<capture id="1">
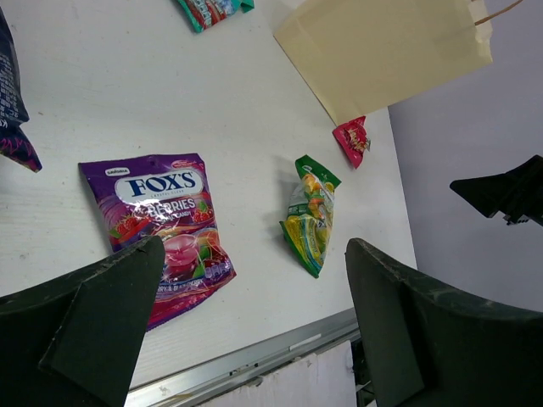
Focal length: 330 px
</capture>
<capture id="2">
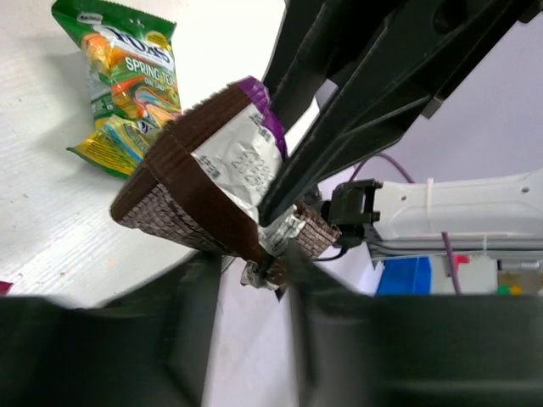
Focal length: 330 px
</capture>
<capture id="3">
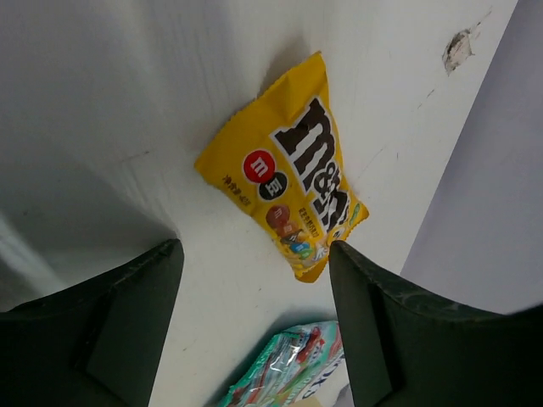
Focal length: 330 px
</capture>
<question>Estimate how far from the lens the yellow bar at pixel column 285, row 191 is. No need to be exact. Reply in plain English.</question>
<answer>Depth: 141mm.</answer>
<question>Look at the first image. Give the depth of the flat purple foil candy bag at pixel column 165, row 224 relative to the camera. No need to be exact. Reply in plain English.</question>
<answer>The camera is 335mm from the flat purple foil candy bag at pixel column 165, row 224.</answer>
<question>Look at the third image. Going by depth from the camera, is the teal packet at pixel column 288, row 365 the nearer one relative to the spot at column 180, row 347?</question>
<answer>No</answer>
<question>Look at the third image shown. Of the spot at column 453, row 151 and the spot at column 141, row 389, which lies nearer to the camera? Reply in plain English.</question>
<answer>The spot at column 141, row 389 is nearer the lens.</answer>
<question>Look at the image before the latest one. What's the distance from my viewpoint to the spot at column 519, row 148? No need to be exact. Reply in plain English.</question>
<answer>I'd estimate 583mm.</answer>
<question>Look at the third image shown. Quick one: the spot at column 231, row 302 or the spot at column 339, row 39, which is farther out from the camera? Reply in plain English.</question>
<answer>The spot at column 231, row 302, by depth.</answer>
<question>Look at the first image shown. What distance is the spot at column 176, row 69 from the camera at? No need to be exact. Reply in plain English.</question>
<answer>The camera is 421mm from the spot at column 176, row 69.</answer>
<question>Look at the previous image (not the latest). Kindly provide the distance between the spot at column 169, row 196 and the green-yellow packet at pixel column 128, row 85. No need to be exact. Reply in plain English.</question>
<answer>I'd say 200mm.</answer>
